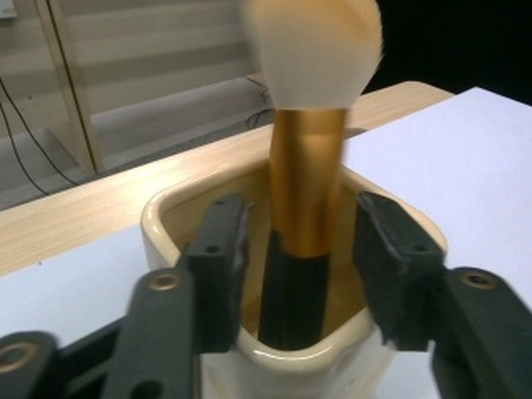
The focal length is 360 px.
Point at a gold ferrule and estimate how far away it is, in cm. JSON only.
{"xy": [308, 128], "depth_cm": 12.7}
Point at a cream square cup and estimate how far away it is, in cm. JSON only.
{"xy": [333, 369], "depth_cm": 8.8}
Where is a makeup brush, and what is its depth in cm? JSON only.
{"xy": [316, 37], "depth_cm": 11.8}
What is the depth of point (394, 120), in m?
0.437
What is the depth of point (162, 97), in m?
1.447
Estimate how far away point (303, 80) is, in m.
0.124
